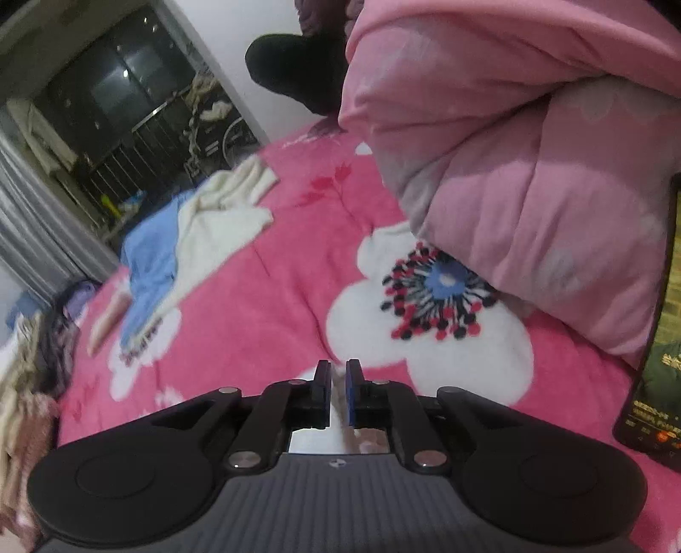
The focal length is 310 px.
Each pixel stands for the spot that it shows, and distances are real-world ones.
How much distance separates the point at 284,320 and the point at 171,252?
0.351 meters

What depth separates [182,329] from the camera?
1.327ft

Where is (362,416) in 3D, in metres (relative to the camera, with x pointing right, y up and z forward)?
(0.007, -0.036, 0.088)

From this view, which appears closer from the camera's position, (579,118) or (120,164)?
(579,118)

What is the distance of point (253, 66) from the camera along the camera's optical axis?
56.1cm

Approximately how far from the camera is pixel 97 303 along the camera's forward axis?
0.722 m

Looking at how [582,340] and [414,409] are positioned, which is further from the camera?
[582,340]

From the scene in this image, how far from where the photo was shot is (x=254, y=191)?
23.71 inches

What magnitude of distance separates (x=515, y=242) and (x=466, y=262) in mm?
65

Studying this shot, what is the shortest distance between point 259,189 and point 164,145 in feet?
9.678

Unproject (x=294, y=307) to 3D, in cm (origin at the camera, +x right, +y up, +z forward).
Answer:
(-4.7, -1.5, 32.7)

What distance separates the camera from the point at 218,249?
50.3 centimetres

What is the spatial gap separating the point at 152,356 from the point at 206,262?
0.181 metres

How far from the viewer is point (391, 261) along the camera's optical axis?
1.023 ft

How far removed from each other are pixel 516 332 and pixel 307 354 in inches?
6.78

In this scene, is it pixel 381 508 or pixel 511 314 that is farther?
pixel 511 314

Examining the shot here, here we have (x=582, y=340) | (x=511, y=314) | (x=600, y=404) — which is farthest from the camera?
(x=511, y=314)

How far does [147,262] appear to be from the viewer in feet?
1.783

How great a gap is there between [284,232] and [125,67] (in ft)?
11.789

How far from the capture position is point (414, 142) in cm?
18.6

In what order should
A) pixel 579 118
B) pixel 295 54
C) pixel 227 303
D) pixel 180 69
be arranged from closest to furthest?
pixel 579 118
pixel 227 303
pixel 295 54
pixel 180 69

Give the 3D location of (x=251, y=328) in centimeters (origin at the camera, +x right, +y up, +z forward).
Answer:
(-9.6, -3.8, 33.6)

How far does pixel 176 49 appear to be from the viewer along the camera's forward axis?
2.286 m
